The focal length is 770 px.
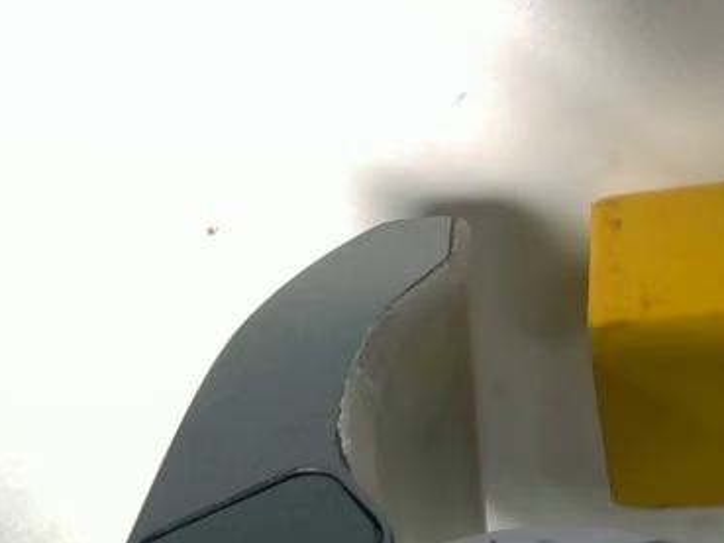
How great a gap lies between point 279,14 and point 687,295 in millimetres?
84

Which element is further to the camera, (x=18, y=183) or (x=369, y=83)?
(x=18, y=183)

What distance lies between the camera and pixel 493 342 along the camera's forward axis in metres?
0.16

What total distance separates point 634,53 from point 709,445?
0.07 meters

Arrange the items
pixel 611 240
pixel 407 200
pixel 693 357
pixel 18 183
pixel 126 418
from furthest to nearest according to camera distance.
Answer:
pixel 126 418 > pixel 18 183 > pixel 407 200 > pixel 611 240 > pixel 693 357

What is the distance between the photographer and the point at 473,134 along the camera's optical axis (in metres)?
0.14

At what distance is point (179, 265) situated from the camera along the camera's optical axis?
174 millimetres

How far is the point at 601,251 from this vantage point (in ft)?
0.40

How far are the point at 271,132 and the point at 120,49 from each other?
0.102 feet

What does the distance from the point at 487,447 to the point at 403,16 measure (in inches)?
3.94

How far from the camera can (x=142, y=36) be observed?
14.7 cm

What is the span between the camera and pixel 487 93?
13.5 cm

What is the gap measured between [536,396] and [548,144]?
0.198ft

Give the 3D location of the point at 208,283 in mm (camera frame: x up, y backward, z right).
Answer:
(-3, -175, -33)

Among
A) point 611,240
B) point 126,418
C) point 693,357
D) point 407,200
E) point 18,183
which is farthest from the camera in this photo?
point 126,418

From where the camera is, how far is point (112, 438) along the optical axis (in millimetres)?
213

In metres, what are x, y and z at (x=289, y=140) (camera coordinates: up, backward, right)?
(0.025, -0.151, -0.014)

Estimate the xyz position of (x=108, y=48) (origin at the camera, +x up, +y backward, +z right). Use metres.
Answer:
(0.042, -0.151, -0.047)

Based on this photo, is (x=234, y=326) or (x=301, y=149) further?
(x=234, y=326)

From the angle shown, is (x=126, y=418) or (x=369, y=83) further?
(x=126, y=418)

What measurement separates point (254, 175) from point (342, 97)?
1.02 inches

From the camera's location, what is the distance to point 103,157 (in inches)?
6.46

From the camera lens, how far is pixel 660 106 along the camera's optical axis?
12.8cm
